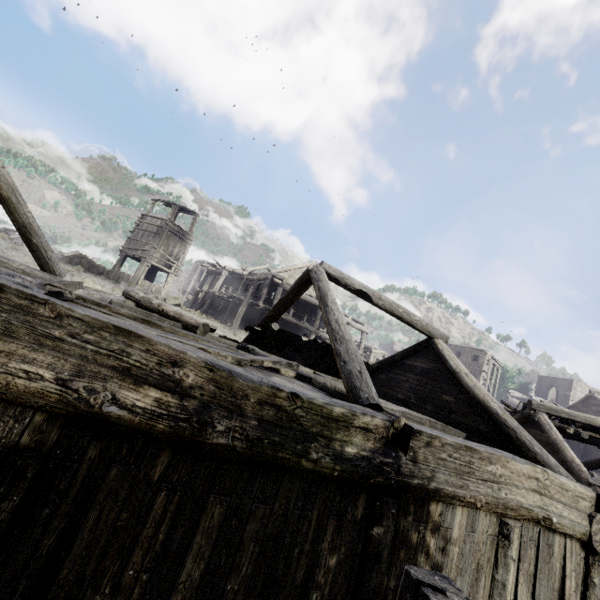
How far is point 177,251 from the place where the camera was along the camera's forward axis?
27.6 m

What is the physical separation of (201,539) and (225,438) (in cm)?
97

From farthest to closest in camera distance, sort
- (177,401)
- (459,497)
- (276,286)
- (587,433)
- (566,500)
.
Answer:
(276,286), (587,433), (566,500), (459,497), (177,401)

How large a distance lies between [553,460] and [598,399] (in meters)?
37.7

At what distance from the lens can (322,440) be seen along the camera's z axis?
3.42 m

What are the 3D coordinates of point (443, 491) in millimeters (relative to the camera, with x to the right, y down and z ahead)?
(1901, 2533, 3963)

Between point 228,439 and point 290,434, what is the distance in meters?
0.68

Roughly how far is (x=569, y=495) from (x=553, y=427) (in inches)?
343

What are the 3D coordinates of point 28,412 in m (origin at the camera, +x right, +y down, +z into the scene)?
(-2.21, 0.92, 2.45)

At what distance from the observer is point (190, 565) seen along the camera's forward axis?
111 inches

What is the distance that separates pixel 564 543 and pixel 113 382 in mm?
7219

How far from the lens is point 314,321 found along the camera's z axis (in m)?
26.0

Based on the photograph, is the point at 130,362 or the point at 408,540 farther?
the point at 408,540

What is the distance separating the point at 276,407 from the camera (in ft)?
10.6

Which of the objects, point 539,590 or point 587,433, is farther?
point 587,433

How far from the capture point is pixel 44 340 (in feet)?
8.17

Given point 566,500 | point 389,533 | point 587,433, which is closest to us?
point 389,533

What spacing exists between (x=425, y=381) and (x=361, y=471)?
686cm

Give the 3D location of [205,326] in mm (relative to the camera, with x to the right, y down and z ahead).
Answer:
(-2736, 776, 8711)

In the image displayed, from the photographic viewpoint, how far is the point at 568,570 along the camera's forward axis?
15.9ft

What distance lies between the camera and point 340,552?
11.2ft

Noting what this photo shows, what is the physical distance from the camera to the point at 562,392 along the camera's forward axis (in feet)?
156

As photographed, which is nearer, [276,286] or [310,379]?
[310,379]
